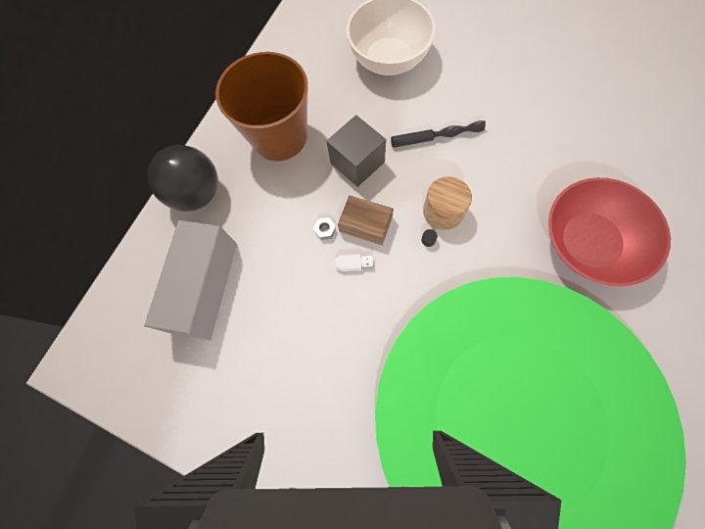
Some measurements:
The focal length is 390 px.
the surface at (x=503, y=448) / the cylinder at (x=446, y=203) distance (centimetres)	22.5
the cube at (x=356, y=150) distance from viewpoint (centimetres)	39.1
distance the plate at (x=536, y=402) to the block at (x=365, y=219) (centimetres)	22.9
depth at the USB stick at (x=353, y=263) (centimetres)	39.1
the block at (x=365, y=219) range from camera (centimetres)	39.0
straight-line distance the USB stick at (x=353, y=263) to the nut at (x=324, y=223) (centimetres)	5.5
